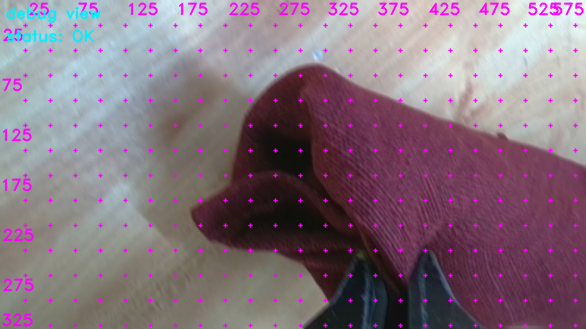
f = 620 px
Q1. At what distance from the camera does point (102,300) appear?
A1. 15.0 cm

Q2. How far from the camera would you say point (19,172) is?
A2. 14.0 cm

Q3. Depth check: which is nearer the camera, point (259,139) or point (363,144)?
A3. point (363,144)

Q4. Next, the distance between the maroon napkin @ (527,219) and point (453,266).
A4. 2.8 cm

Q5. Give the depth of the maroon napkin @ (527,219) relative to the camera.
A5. 15.2 cm

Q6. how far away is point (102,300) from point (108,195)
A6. 2.4 cm

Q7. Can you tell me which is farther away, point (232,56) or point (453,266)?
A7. point (232,56)

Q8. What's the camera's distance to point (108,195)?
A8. 14.9 cm

